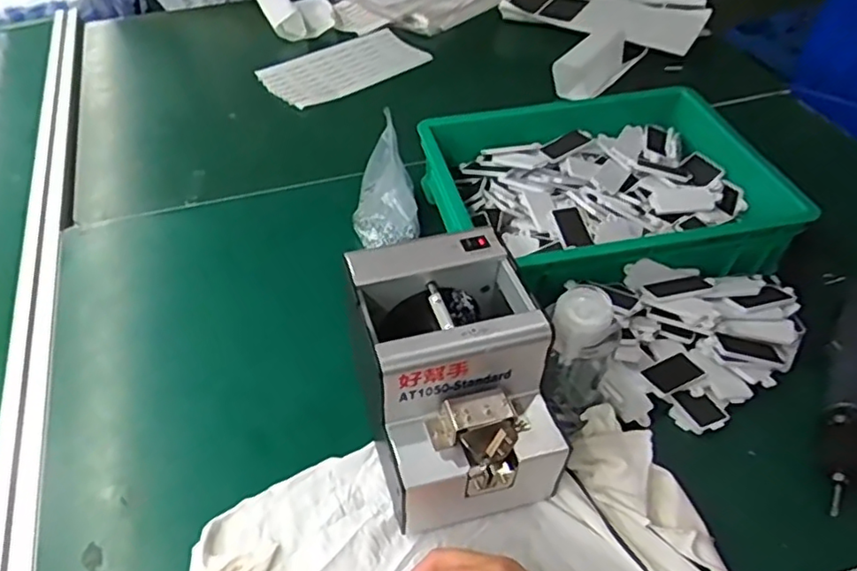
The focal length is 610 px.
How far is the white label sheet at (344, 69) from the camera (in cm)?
97.0
